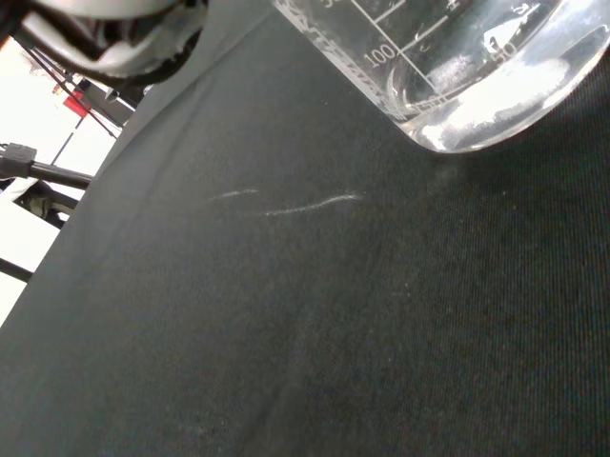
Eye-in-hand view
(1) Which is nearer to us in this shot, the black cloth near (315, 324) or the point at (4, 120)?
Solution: Going with the black cloth near (315, 324).
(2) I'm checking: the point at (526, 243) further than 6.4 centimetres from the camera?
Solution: Yes.
